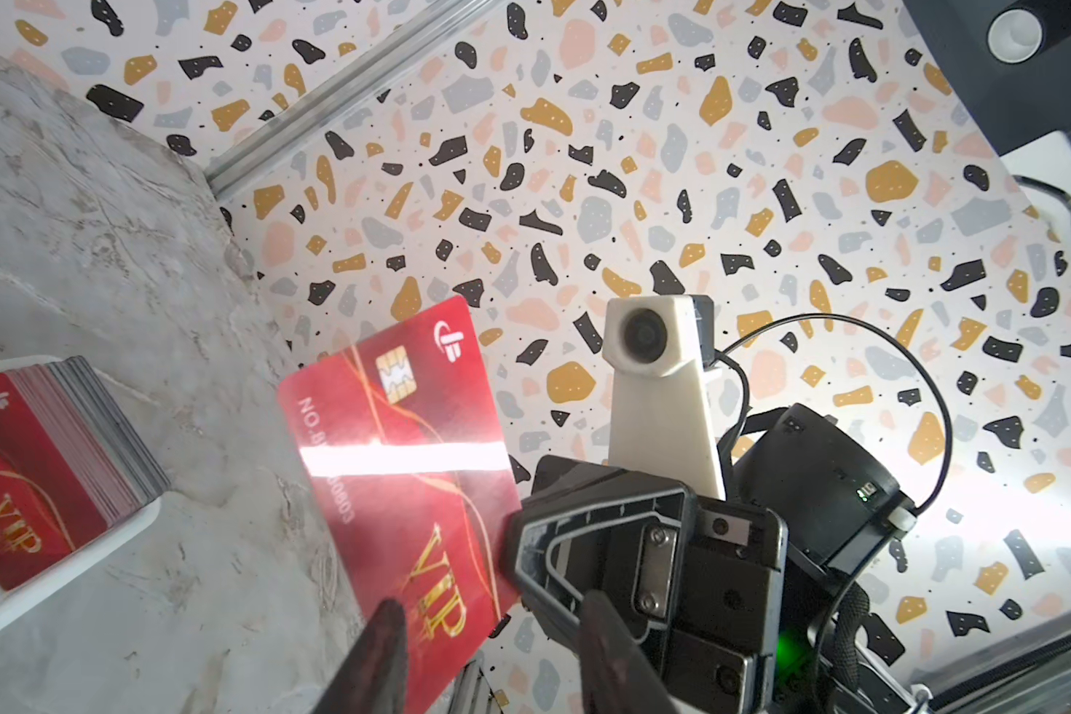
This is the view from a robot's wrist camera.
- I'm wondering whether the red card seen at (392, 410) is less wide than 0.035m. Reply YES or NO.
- NO
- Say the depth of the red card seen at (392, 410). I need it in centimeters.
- 11.9cm
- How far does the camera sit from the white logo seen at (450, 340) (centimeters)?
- 12.7cm
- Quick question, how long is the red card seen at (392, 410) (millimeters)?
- 82mm
